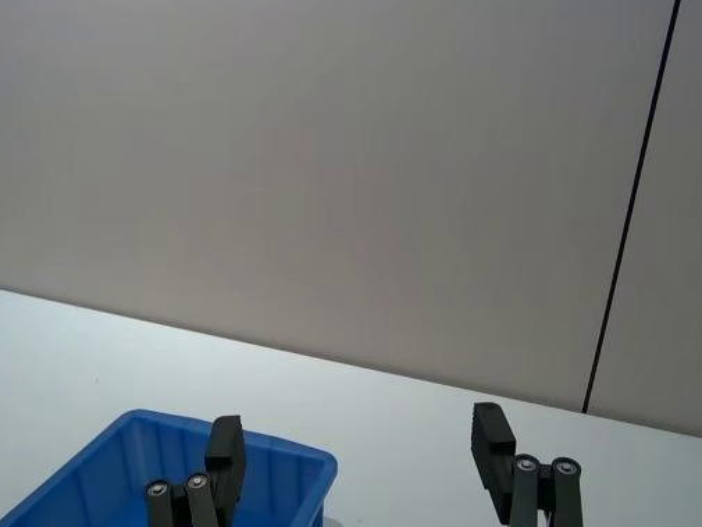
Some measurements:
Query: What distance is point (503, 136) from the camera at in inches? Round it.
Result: 20 inches
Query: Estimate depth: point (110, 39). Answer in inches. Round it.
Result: 24 inches
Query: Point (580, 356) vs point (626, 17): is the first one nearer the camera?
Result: no
